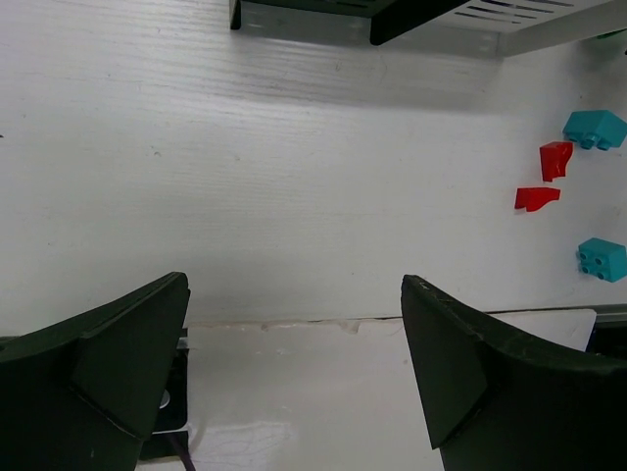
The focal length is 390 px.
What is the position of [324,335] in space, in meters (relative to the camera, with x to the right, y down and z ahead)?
(0.016, 0.082, 0.329)

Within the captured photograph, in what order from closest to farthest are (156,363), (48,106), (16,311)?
(156,363) → (48,106) → (16,311)

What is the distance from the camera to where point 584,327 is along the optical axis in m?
0.398

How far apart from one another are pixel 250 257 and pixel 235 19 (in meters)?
0.166

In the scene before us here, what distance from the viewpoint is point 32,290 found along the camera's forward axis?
269 millimetres

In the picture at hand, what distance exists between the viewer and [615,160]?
359 millimetres

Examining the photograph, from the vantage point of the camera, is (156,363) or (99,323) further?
(156,363)

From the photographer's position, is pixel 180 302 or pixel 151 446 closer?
pixel 180 302

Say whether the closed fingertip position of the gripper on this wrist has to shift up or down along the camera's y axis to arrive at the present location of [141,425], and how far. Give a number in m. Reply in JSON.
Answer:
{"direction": "down", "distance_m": 0.038}

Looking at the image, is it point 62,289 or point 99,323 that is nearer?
point 99,323

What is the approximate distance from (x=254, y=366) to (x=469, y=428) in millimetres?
257

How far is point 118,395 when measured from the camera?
97mm

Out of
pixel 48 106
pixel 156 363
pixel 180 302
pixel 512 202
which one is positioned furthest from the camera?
pixel 512 202

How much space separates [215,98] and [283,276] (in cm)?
14.2

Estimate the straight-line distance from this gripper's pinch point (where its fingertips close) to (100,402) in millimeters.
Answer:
77

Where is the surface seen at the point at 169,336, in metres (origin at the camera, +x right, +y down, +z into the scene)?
(-0.047, 0.034, 0.133)

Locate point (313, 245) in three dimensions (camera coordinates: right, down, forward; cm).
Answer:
(0.5, 0.5, 30.9)

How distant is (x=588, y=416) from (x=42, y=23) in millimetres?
308

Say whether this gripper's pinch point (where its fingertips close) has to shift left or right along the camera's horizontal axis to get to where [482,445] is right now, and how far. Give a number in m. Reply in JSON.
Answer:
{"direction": "right", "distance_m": 0.043}

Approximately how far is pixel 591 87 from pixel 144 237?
39.3cm

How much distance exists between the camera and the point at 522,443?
67mm

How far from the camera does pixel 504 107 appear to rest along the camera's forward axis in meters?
0.317

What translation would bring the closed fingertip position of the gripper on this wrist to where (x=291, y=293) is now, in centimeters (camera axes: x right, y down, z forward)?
(-0.7, 2.8, 16.7)

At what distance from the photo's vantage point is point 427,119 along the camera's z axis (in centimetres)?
30.4

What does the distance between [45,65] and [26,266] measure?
5.26 inches

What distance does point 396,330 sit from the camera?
34.4 cm

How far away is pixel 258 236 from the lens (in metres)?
0.297
